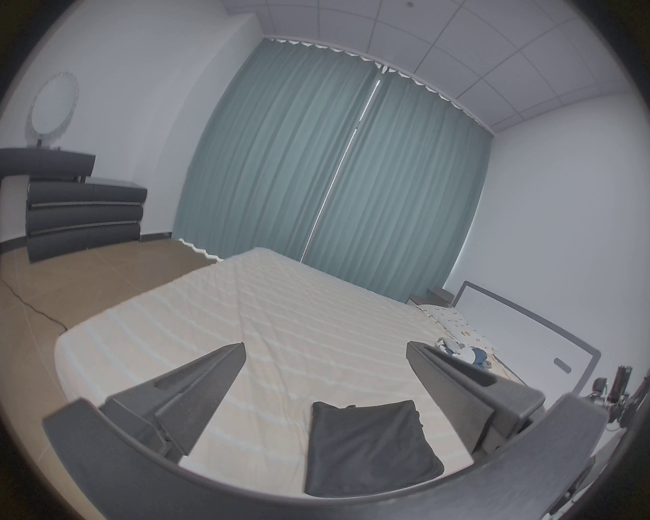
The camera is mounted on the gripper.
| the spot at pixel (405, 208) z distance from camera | 5.6 feet |
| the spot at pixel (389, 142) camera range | 5.1 feet |
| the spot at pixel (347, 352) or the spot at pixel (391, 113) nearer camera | the spot at pixel (347, 352) |
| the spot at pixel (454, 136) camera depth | 5.0 feet |
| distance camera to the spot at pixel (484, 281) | 4.3 feet |
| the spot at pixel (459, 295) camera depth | 5.1 feet |
